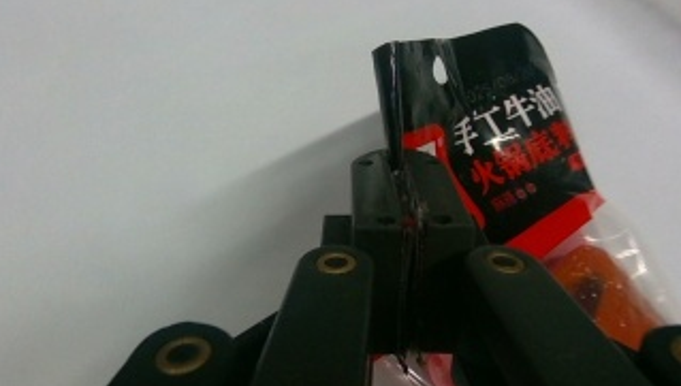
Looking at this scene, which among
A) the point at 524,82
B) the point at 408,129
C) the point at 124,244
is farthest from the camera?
the point at 124,244

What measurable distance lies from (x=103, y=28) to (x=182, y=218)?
0.105 m

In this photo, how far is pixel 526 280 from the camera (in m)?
0.069

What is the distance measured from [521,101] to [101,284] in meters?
0.139

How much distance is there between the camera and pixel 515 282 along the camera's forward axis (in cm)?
6.9

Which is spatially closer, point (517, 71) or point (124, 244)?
point (517, 71)

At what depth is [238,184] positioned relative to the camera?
0.171 meters

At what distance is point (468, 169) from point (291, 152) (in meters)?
0.085

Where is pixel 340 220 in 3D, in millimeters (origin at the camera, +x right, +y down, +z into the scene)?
(0, 6, 96)

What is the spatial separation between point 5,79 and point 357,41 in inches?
5.81

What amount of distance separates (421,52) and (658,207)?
0.425ft

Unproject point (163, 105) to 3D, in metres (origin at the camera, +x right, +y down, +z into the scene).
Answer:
(-0.071, -0.035, 0.186)

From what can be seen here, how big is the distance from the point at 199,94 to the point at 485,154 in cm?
12.5

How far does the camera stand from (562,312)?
0.062 meters

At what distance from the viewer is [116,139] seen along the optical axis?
0.177 meters

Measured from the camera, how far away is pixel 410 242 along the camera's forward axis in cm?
8.2

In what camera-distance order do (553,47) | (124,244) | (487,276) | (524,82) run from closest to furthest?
1. (487,276)
2. (524,82)
3. (124,244)
4. (553,47)

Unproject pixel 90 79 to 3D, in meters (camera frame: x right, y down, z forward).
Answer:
(-0.103, -0.047, 0.190)

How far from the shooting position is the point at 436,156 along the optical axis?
0.108 m

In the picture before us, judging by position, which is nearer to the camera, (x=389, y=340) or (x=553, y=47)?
(x=389, y=340)

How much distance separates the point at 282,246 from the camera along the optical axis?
0.526 ft

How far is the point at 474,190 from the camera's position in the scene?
4.30 inches

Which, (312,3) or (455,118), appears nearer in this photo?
(455,118)
